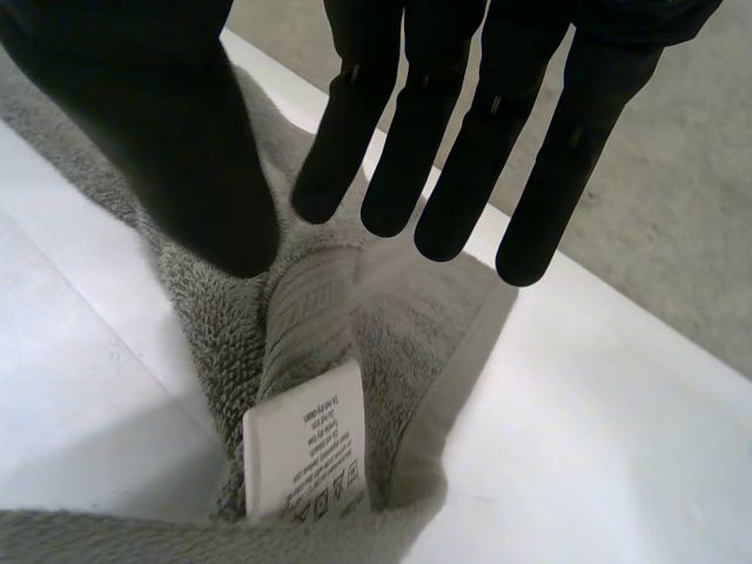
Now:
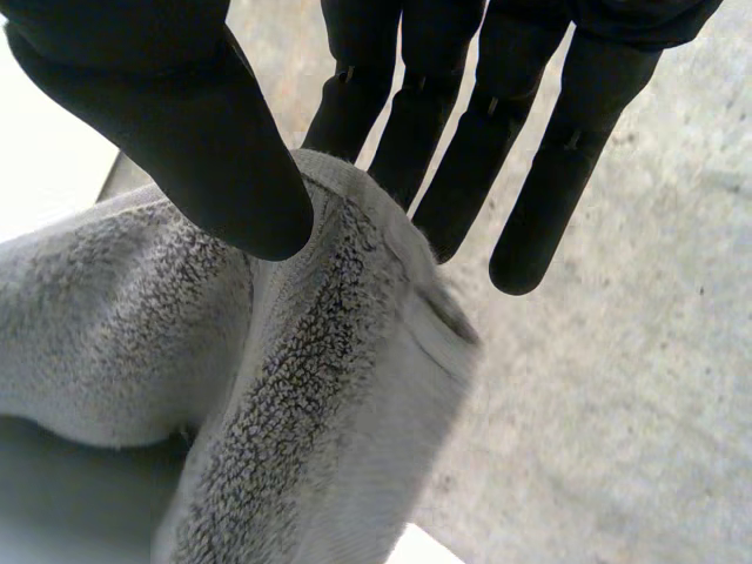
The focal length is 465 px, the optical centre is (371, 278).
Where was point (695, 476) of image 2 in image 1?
out of view
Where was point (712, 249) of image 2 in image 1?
out of view
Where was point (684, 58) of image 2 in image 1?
out of view
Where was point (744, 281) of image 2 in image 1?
out of view
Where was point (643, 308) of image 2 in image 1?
out of view
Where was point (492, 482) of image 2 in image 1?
[645, 194]
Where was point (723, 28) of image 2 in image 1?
out of view
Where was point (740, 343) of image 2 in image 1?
out of view
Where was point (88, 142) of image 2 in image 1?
out of view
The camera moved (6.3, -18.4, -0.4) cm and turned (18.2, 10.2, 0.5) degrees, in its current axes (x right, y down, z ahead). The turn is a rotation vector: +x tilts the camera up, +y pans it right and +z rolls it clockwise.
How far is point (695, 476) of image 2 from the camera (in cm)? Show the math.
In image 1: out of view, so can't triangulate
Estimated depth ≈ 52.0 cm
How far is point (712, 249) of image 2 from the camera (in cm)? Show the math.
In image 1: out of view, so can't triangulate
Estimated depth ≈ 53.0 cm
